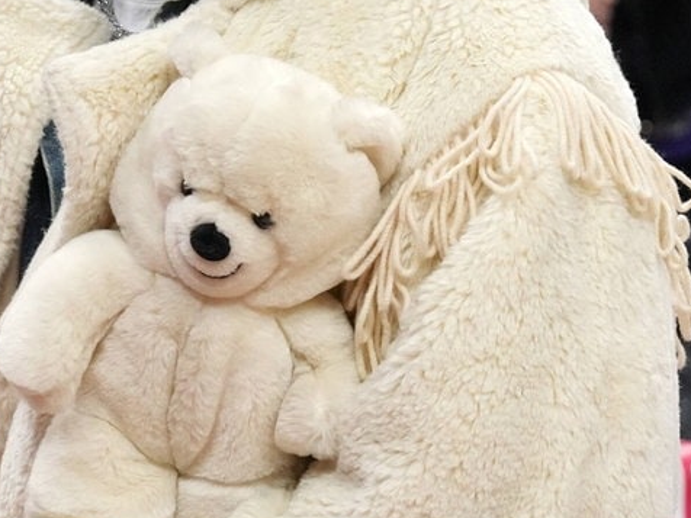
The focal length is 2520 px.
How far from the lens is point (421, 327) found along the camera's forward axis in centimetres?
186

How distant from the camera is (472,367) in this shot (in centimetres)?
185

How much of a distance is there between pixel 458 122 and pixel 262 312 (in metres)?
0.21

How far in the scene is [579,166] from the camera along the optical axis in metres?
1.88

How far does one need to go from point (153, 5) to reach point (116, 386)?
15.8 inches

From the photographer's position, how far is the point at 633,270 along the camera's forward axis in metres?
1.91

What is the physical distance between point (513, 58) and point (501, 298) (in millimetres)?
192

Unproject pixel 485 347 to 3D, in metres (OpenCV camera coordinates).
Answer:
(0.10, 0.06, 1.85)

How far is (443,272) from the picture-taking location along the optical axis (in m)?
1.86

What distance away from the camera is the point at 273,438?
1.91 metres

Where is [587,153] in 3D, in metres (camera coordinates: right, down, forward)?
(0.18, -0.08, 1.88)

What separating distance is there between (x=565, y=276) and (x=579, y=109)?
13 centimetres

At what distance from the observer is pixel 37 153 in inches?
82.8

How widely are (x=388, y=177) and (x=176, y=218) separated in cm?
17

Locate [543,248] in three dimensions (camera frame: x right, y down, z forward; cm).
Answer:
(15, -1, 187)

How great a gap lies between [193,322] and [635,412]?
0.34 m

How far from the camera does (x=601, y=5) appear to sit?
601 cm

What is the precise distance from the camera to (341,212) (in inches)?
73.3
